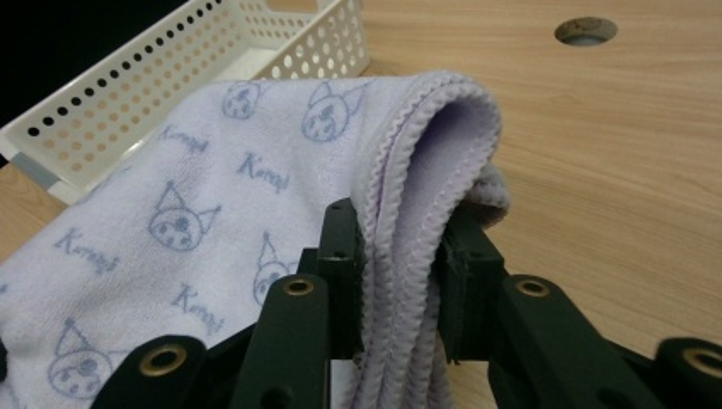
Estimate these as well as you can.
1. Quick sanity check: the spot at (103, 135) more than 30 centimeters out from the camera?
Yep.
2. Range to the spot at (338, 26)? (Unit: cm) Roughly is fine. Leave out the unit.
32
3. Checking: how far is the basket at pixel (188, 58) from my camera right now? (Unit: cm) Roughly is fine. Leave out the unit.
42
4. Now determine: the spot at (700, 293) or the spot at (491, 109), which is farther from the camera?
spot at (700, 293)
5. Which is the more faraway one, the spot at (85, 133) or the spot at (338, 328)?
spot at (85, 133)
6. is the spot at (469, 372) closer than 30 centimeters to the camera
Yep.
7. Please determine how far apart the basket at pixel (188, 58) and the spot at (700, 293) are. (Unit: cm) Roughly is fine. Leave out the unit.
49
